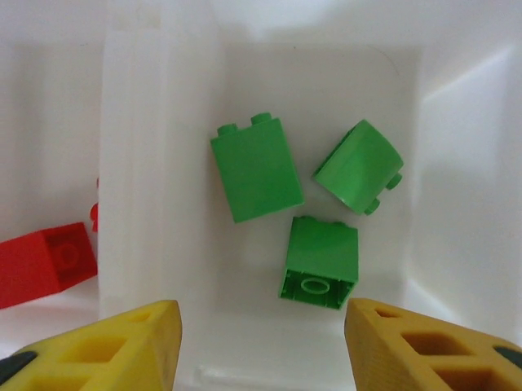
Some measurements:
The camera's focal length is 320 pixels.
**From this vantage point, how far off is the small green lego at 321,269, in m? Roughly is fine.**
That's 0.14 metres.

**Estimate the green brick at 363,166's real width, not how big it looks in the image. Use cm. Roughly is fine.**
Approximately 3 centimetres.

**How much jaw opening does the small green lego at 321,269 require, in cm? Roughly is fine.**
It's about 3 centimetres across.

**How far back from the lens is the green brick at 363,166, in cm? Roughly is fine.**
It's roughly 14 centimetres from the lens.

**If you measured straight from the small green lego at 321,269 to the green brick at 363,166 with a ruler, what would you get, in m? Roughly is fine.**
approx 0.05 metres

